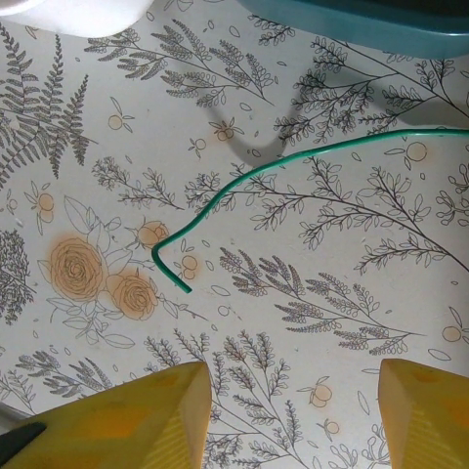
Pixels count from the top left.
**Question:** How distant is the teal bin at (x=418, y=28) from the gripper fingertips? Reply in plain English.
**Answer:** The teal bin at (x=418, y=28) is located 10.4cm from the end effector's fingertips.

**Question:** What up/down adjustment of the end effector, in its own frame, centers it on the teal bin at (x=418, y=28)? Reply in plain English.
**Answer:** The gripper's vertical error to the teal bin at (x=418, y=28), expressed in its own frame, is 7.9cm up.

